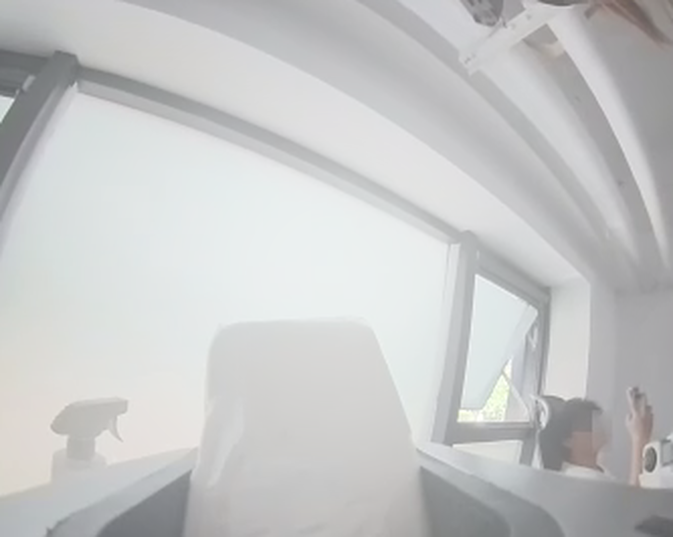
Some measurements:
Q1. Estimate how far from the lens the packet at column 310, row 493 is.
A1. Approximately 69 millimetres

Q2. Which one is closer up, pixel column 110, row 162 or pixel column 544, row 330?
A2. Pixel column 110, row 162

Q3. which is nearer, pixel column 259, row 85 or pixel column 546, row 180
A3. Pixel column 259, row 85

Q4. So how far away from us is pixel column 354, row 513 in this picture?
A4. Approximately 68 millimetres

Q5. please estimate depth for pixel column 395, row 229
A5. Approximately 1244 millimetres

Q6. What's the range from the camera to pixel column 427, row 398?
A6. Approximately 1164 millimetres

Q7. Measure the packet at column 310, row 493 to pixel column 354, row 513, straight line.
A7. Approximately 14 millimetres

